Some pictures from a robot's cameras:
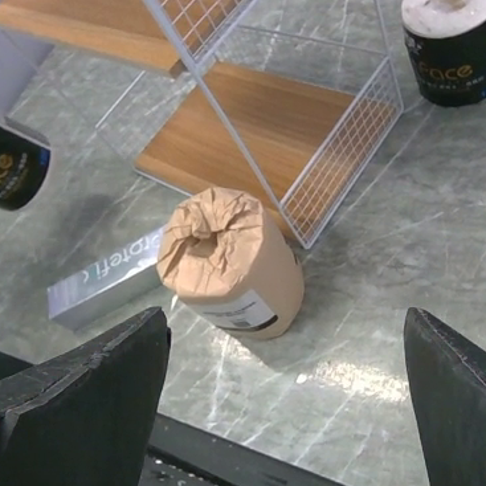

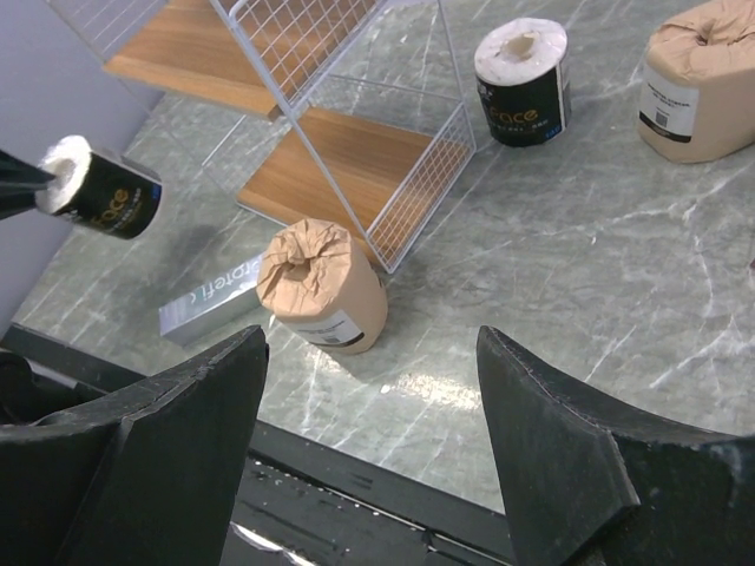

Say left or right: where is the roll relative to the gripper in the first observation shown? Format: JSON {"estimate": "right"}
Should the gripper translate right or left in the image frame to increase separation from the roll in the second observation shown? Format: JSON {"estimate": "left"}
